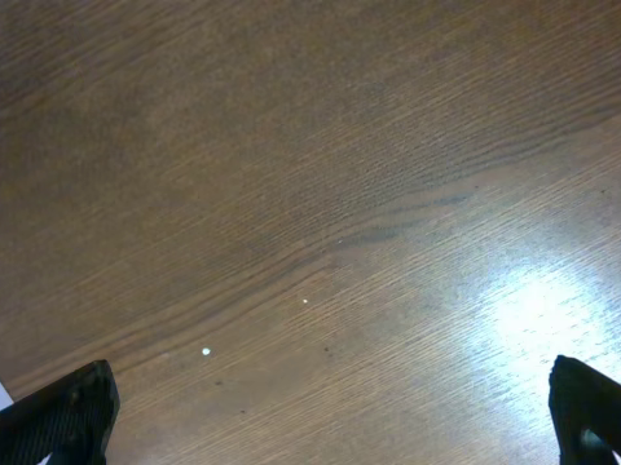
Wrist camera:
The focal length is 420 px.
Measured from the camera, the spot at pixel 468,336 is 28.8 cm away.
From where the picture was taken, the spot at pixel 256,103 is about 25.9 cm away.
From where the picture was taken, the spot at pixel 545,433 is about 30.3 cm away.
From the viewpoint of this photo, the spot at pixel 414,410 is 29.6 cm away.
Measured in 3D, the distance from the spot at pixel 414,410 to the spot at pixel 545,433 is 10.2 cm.
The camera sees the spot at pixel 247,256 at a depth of 27.3 cm.
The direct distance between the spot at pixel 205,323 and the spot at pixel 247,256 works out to 5.4 cm.
